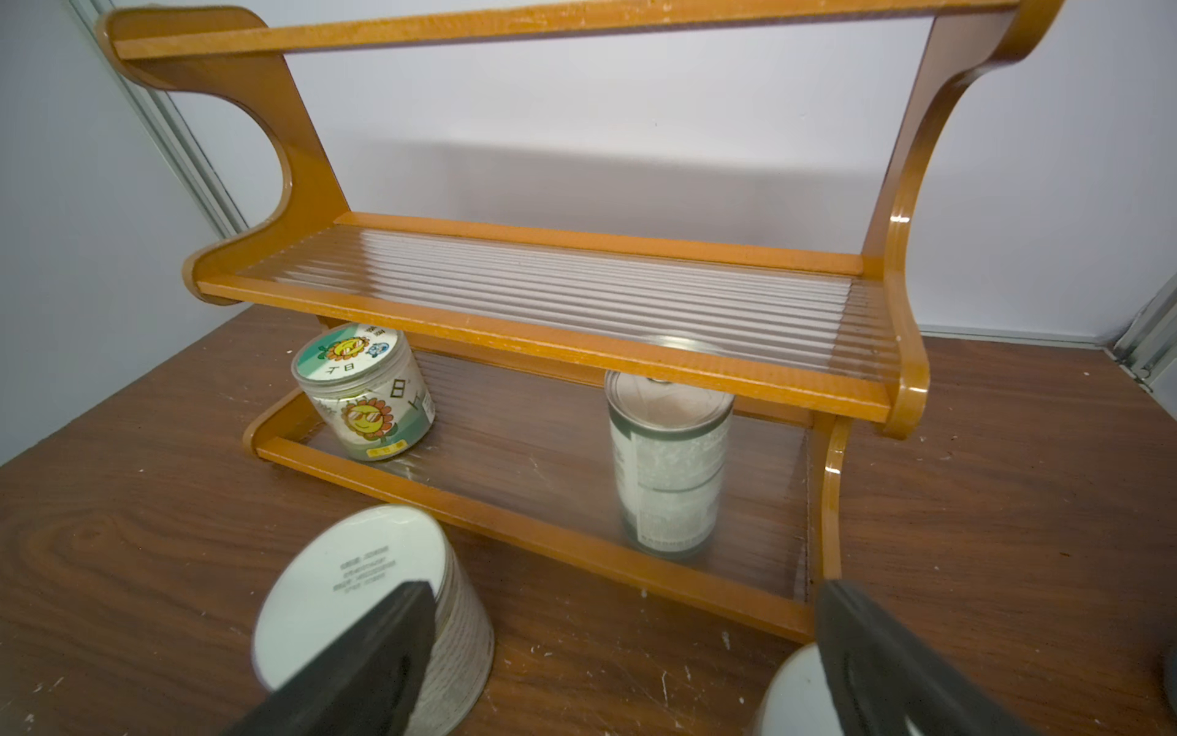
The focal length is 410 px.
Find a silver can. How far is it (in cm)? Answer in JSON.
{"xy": [672, 420], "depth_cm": 22.2}
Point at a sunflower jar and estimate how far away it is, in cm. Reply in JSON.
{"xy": [357, 374], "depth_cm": 31.6}
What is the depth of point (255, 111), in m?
0.33
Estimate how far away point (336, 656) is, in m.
0.07
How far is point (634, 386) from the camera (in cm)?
24.0
